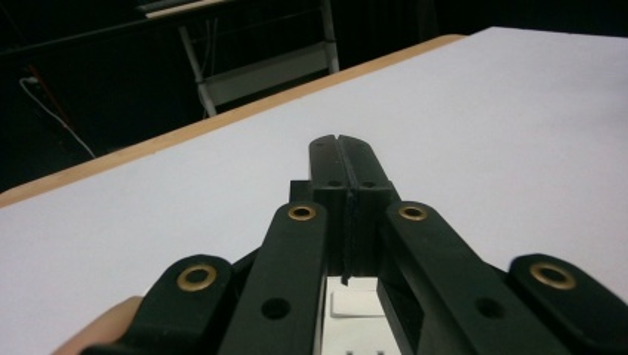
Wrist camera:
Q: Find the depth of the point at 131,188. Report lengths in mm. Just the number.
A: 328
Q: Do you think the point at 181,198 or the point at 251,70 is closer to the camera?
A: point at 181,198
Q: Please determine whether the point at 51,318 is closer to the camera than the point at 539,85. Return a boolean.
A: true
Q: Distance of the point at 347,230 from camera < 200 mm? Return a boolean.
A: true
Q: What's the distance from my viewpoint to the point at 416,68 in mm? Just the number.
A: 476
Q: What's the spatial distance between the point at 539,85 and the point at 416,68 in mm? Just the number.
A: 163
